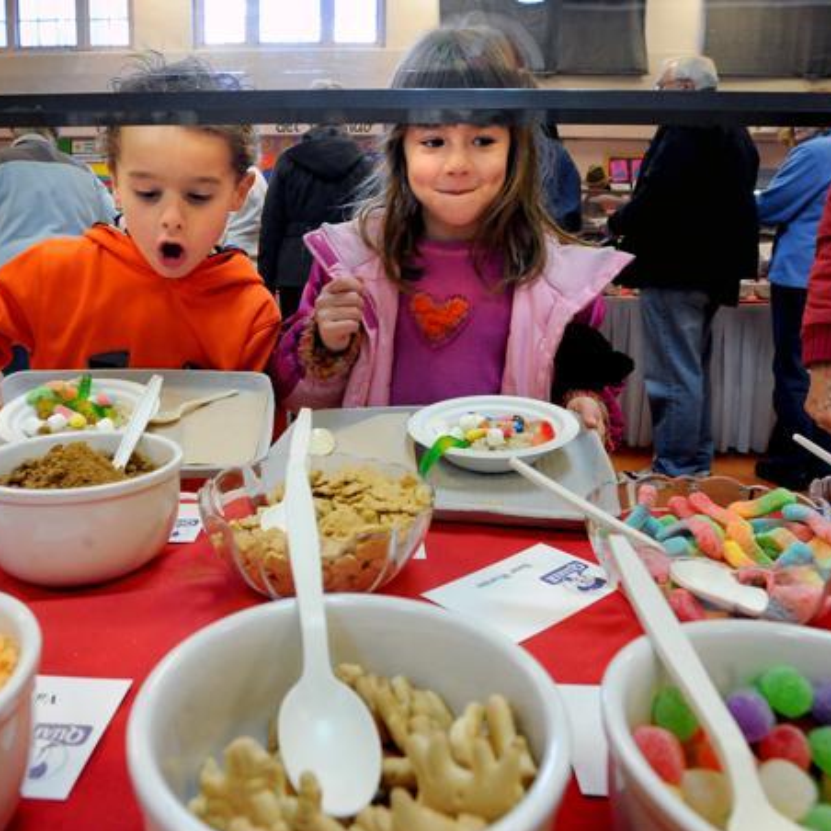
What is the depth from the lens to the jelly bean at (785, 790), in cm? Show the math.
Opposite edges: (760, 763), (812, 808)
Real size across the line of sight ~ 3.0 cm
Size in pixels = sqrt((812 - 760)**2 + (808 - 763)**2) = 69 px
Focal length ~ 810 px
Distance = focal length * real size / size in pixels = 810 * 3.0 / 69 = 35.2 cm
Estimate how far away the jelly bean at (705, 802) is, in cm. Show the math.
Opposite edges: (714, 770), (714, 826)
Real size across the line of sight ~ 2.3 cm
Size in pixels = 826 - 770 = 56 px
Distance = focal length * real size / size in pixels = 810 * 2.3 / 56 = 33.3 cm
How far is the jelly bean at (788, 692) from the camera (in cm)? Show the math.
Opposite edges: (770, 668), (804, 716)
Real size across the line of sight ~ 2.9 cm
Size in pixels = sqrt((804 - 770)**2 + (716 - 668)**2) = 59 px
Distance = focal length * real size / size in pixels = 810 * 2.9 / 59 = 39.8 cm
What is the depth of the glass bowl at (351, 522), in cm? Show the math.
Opposite edges: (204, 526), (433, 508)
Real size across the line of sight ~ 18.2 cm
Size in pixels = sqrt((433 - 204)**2 + (526 - 508)**2) = 230 px
Distance = focal length * real size / size in pixels = 810 * 18.2 / 230 = 64.1 cm
